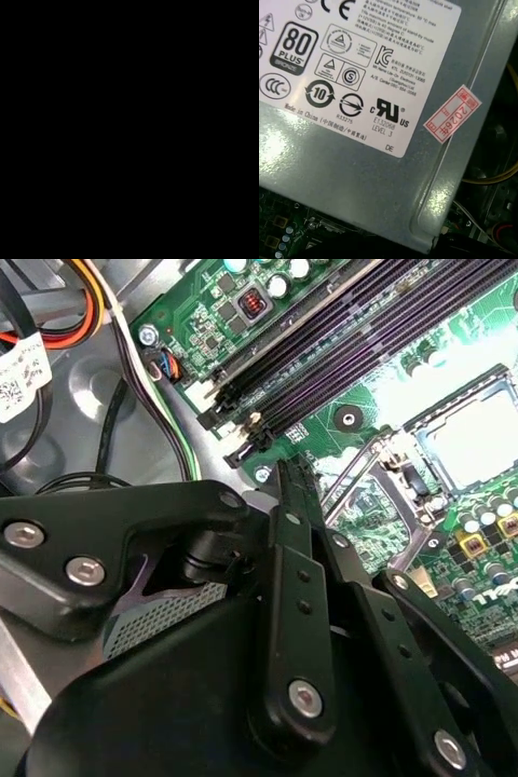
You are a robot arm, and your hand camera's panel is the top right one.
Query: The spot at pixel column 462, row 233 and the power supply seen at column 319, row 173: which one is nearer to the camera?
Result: The power supply seen at column 319, row 173
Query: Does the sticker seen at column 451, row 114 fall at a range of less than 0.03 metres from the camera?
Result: No
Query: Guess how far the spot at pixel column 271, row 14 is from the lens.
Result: Roughly 0.053 metres
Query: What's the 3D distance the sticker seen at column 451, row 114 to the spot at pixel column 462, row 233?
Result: Roughly 0.182 metres
